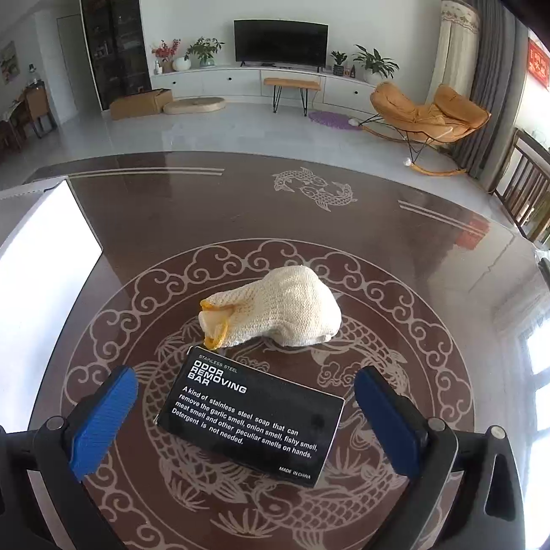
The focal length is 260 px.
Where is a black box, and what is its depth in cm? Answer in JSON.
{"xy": [250, 416], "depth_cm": 13.6}
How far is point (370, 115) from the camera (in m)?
1.82
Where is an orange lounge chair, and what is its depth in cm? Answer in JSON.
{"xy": [427, 114], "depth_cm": 102.2}
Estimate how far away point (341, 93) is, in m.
1.75
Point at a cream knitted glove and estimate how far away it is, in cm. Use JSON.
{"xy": [275, 309], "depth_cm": 16.9}
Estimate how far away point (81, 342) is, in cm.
20.0
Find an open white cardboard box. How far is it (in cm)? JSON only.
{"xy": [21, 270], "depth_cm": 15.0}
